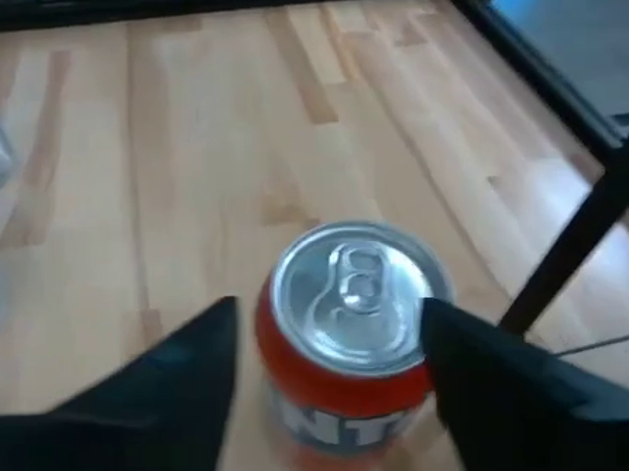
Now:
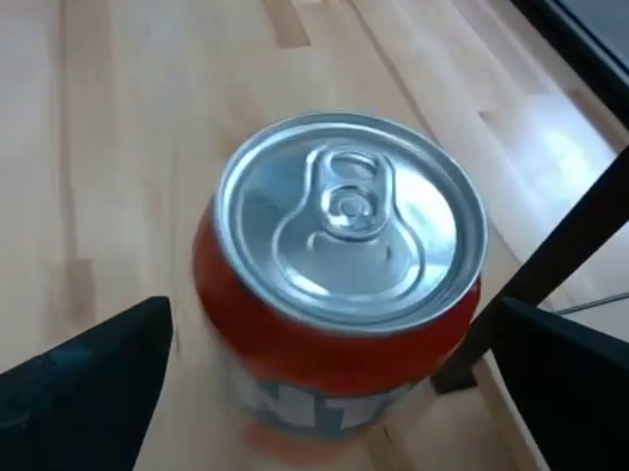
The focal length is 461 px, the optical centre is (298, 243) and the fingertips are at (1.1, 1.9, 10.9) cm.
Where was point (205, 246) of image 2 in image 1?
[263, 315]
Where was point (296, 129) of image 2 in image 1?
[325, 231]
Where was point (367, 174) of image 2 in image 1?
[373, 264]
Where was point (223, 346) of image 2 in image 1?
[274, 384]
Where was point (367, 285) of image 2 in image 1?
[371, 343]
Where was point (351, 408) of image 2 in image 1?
[364, 428]
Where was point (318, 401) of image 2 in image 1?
[340, 422]
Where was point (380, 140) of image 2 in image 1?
[383, 239]
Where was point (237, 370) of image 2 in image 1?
[284, 401]
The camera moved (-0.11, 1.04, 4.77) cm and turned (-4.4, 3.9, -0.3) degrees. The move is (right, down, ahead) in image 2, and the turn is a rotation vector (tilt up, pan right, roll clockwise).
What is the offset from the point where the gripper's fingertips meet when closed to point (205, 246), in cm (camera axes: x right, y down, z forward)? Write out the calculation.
In image 1: (263, 315)
Lens distortion: small
With the camera's turn undone = (263, 315) rotated by (4.4, -3.9, 0.3) degrees = (231, 279)
Disparity in y = 279 - 246 = 33 px
Pixels from centre = 279 - 243 = 36 px
Depth = (focal length * move down - pixels from centre * move ahead) / disparity = (461 * 1.04 - 36 * 4.77) / 33 = (479.44 - 171.72) / 33 = 307.72 / 33 = 9.3 cm
Right of the camera = (x - centre x) * depth / focal length = (205 - 298) * 9.3 / 461 = -1.9 cm
Down from the camera = (y - centre y) * depth / focal length = (246 - 243) * 9.3 / 461 = 0.1 cm
From the fingertips = (right, down, depth) - fingertips = (-1.9, 0.1, 9.3) - (1.1, 1.9, 10.9) = (-3.0, -1.8, -1.6) cm
Would the fingertips close on that exact spot? no
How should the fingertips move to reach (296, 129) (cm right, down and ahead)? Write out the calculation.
In image 1: (325, 231)
Lens distortion: small
With the camera's turn undone = (325, 231) rotated by (4.4, -3.9, 0.3) degrees = (294, 196)
Disparity in y = 196 - 129 = 67 px
Pixels from centre = 196 - 243 = -47 px
Depth = (focal length * move down - pixels from centre * move ahead) / disparity = (461 * 1.04 - (-47) * 4.77) / 67 = (479.44 - (-224.19)) / 67 = 703.63 / 67 = 10.5 cm
Right of the camera = (x - centre x) * depth / focal length = (296 - 298) * 10.5 / 461 = 0.0 cm
Down from the camera = (y - centre y) * depth / focal length = (129 - 243) * 10.5 / 461 = -2.6 cm
From the fingertips = (right, down, depth) - fingertips = (0.0, -2.6, 10.5) - (1.1, 1.9, 10.9) = (-1.1, -4.5, -0.4) cm
Would the fingertips close on that exact spot? no
